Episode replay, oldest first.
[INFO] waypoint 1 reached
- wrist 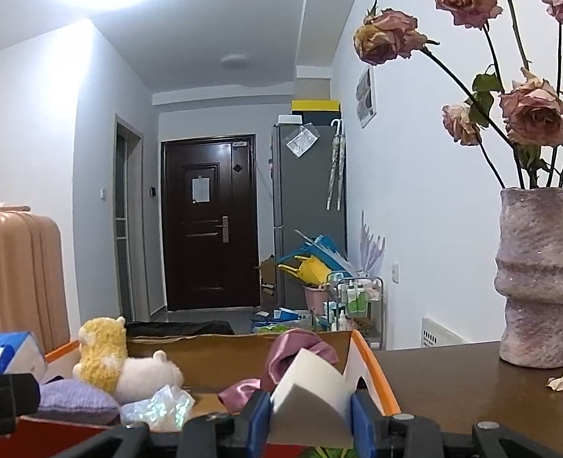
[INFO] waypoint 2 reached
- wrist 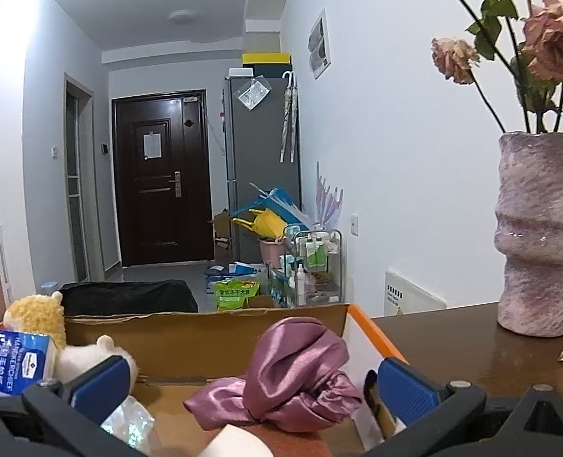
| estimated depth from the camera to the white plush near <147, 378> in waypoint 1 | 358 mm |
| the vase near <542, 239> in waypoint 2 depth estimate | 353 mm |
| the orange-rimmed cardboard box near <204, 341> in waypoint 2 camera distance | 315 mm |
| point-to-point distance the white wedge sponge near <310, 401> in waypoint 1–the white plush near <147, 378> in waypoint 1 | 296 mm |
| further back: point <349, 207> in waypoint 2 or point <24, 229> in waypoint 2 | point <24, 229> in waypoint 2 |
